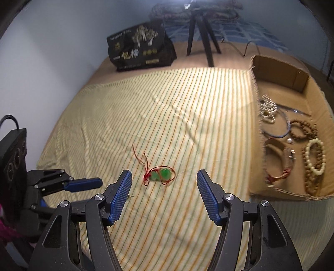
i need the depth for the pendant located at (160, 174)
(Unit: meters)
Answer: About 0.183 meters from the camera.
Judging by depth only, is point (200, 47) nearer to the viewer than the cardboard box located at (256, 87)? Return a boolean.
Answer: False
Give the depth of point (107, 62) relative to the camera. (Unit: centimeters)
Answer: The depth is 53.8 centimeters.
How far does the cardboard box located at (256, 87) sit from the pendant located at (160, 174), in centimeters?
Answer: Approximately 18.9 centimeters.
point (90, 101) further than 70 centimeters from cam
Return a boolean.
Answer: False
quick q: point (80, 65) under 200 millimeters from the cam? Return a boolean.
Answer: False
